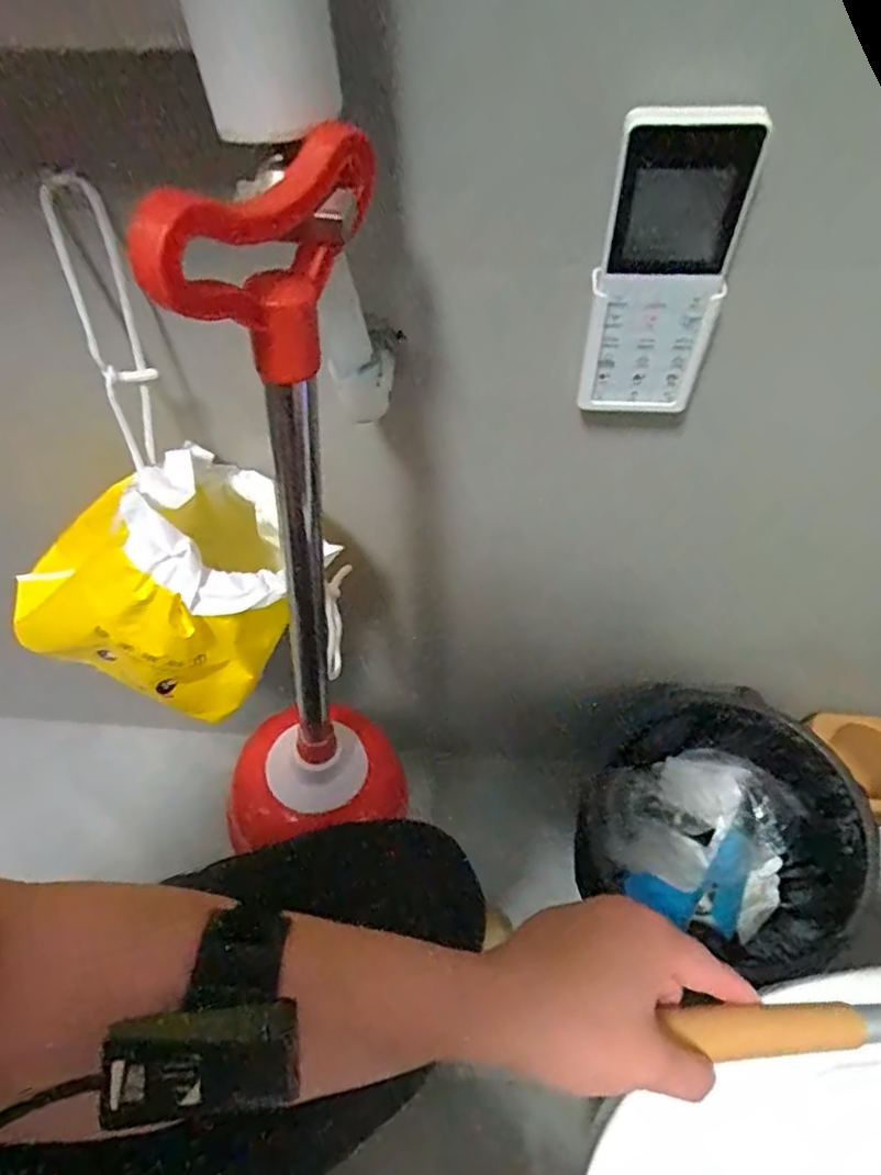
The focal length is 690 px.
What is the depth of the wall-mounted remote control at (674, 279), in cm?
32.2
